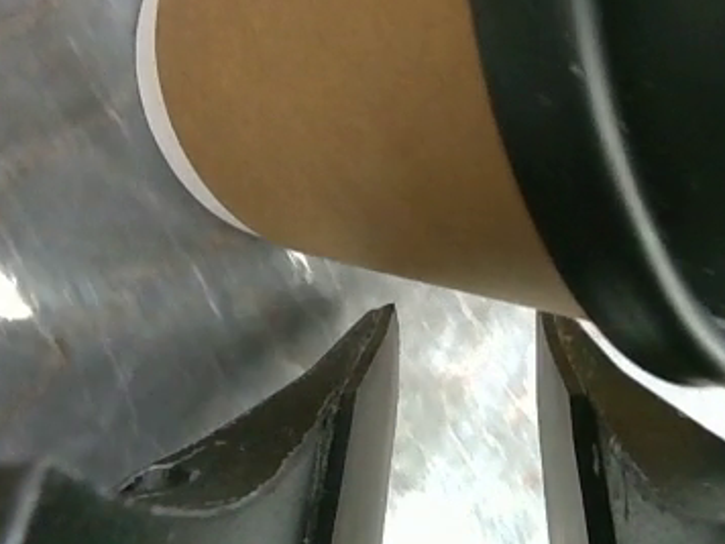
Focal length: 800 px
[INFO] true distance the surface at [512, 534] to the surface at [251, 80]: 14 cm
[INFO] camera range to the surface at [642, 261]: 7 cm
[INFO] the surface at [27, 188] rearward offset from the surface at [626, 335]: 5 cm
[INFO] the surface at [60, 45] vs the surface at [251, 80] depth delta: 2 cm
[INFO] measured depth of the surface at [512, 534]: 19 cm
[INFO] viewer distance to the surface at [168, 78]: 12 cm
